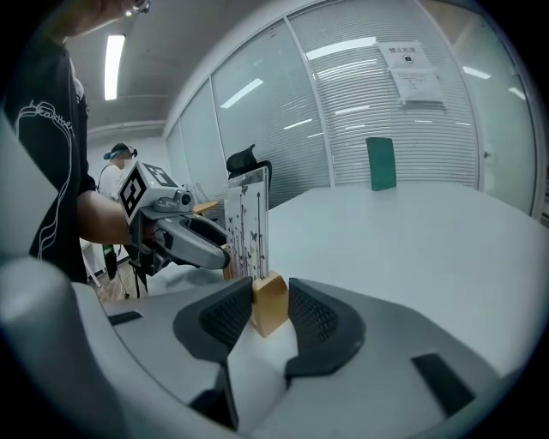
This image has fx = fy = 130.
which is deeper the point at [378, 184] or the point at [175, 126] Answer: The point at [175, 126].
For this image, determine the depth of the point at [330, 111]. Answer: 68.5 cm.
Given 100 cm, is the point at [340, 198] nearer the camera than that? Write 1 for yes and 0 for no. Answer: 1
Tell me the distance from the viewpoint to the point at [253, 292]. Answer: 10.9 cm.
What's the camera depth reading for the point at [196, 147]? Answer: 163.8 cm.
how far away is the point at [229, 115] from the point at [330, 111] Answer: 102.3 cm.
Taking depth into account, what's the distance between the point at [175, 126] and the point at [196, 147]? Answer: 107.9 cm.
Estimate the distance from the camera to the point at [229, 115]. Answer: 113.2 cm.
